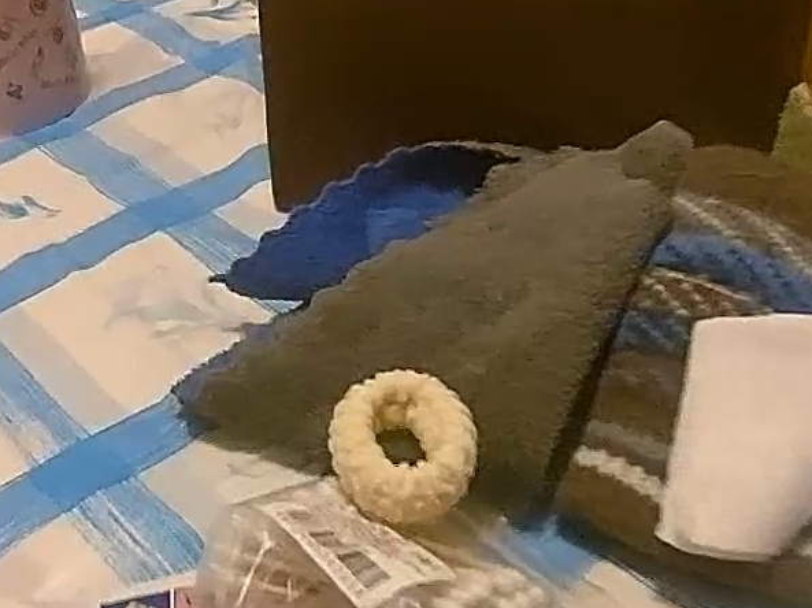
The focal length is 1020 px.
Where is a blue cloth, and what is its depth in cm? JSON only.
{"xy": [366, 217], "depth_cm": 34.3}
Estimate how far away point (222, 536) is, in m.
0.284
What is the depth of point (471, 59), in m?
0.387
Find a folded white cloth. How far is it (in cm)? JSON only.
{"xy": [783, 427], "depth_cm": 27.0}
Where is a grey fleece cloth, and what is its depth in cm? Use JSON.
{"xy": [473, 310], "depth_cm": 31.3}
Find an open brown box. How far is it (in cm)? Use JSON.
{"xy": [527, 23], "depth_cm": 37.7}
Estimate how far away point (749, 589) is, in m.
0.281
